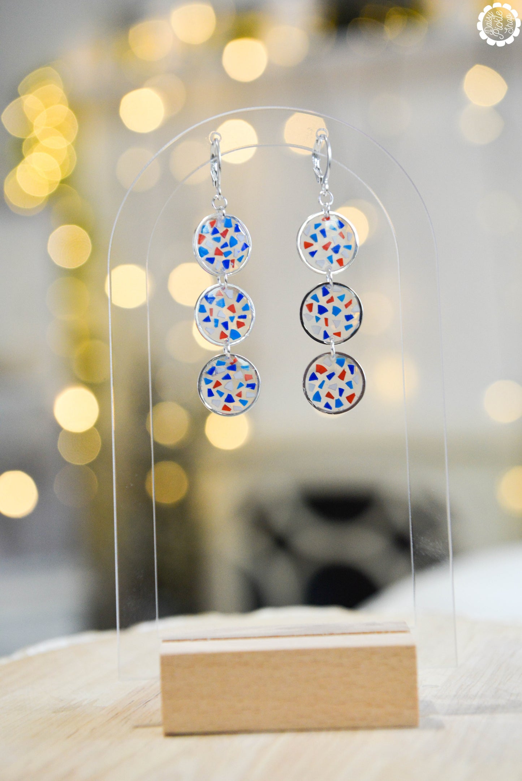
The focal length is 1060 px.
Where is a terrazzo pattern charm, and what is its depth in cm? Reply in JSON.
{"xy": [221, 244], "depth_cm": 24.8}
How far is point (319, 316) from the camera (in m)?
0.249
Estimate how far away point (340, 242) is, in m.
0.249
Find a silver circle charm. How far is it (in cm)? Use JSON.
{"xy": [327, 242], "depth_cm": 24.8}
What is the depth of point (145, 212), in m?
0.258
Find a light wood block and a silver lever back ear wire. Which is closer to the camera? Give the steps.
Light wood block: pixel (290, 679), depth ≈ 20.9 cm
Silver lever back ear wire: pixel (317, 168), depth ≈ 25.3 cm
Compare the depths: 20.9 < 25.3
Closer to the camera: light wood block
